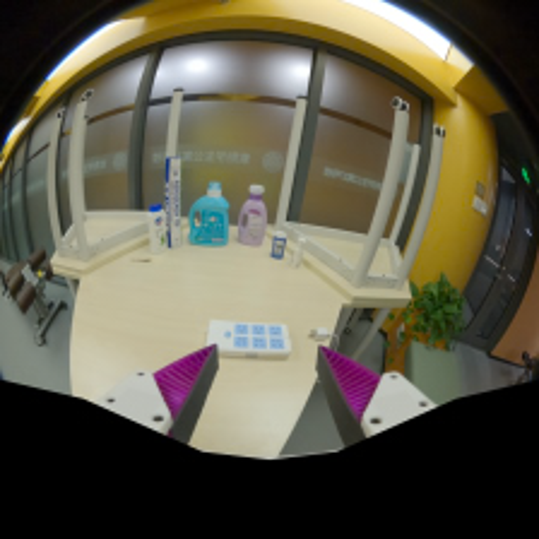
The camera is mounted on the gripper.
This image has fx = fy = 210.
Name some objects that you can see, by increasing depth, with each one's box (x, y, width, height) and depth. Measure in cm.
small white plastic object: [96, 371, 77, 62]; 6.7 cm
small white plastic object: [361, 371, 75, 67]; 6.9 cm
white pill organizer box: [207, 320, 84, 39]; 48.2 cm
small white plastic object: [308, 327, 24, 15]; 55.8 cm
small white bottle: [147, 205, 19, 50]; 72.4 cm
white pill organizer box: [166, 156, 17, 92]; 83.1 cm
teal detergent bottle: [190, 183, 39, 62]; 83.9 cm
purple detergent bottle: [238, 185, 29, 60]; 89.2 cm
green potted plant: [387, 274, 77, 89]; 89.2 cm

